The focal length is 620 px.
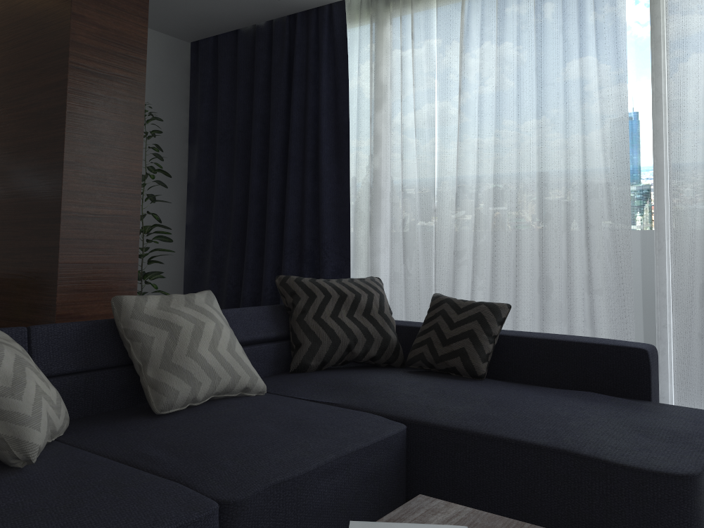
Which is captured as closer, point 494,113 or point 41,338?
point 41,338

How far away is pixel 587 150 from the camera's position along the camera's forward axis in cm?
319

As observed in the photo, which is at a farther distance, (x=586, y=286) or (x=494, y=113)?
(x=494, y=113)

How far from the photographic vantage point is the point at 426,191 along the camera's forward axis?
3.80 metres

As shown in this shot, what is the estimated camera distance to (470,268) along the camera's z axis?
12.0 ft

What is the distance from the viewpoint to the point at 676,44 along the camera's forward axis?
2.92 m

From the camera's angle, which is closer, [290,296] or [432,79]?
[290,296]

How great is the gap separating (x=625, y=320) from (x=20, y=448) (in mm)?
2698

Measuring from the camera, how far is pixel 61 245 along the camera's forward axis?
3.06 metres

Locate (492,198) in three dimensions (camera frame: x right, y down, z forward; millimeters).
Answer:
(804, -374, 3527)

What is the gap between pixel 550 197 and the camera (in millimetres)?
3346

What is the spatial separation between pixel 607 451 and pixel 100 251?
2.54m

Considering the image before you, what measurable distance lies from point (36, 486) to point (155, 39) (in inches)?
157

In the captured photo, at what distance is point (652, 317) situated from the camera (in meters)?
3.17

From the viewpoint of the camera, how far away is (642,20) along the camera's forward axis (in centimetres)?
316

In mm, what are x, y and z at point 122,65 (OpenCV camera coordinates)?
(-1244, -1070, 3283)

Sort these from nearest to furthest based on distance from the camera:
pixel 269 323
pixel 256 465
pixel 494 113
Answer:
pixel 256 465 < pixel 269 323 < pixel 494 113

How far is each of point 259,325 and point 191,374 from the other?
2.39 ft

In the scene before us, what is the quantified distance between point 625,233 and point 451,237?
3.26 feet

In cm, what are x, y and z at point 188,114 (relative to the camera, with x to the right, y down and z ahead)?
(-132, -121, 496)

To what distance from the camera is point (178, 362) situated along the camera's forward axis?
2.14 metres

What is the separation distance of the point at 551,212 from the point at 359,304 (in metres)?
1.19

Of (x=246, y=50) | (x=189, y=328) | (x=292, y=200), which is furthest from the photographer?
(x=246, y=50)
